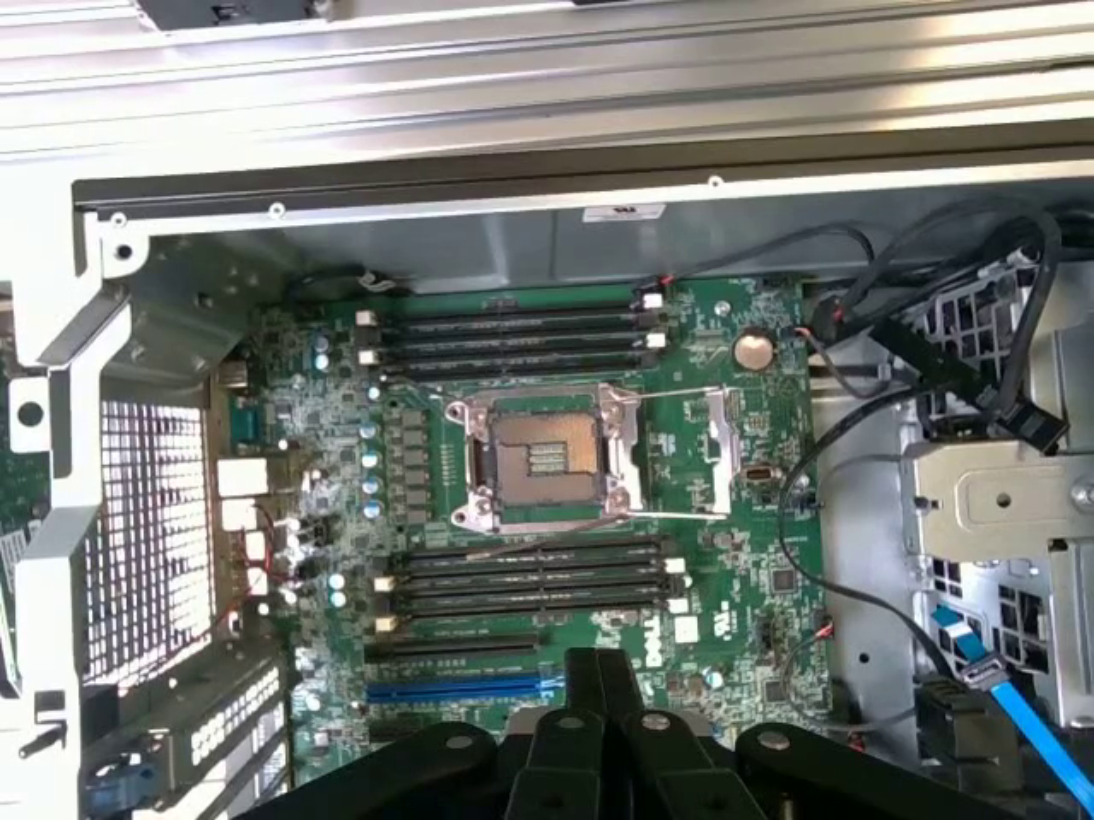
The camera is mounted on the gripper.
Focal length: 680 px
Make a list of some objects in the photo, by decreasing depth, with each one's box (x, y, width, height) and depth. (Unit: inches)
1. black RAM slot: [393, 302, 267, 33]; 14.1 in
2. black RAM slot: [385, 352, 273, 31]; 14.1 in
3. metal bracket: [706, 388, 36, 126]; 14.1 in
4. green motherboard: [229, 280, 593, 504]; 14.0 in
5. black RAM slot: [398, 565, 265, 35]; 14.0 in
6. black RAM slot: [402, 584, 265, 36]; 13.9 in
7. black RAM slot: [364, 634, 176, 29]; 13.9 in
8. blue expansion slot: [366, 675, 198, 29]; 13.7 in
9. black power cable: [776, 386, 178, 292]; 11.7 in
10. metal bracket: [901, 441, 193, 121]; 10.8 in
11. black power cable: [662, 222, 213, 62]; 10.7 in

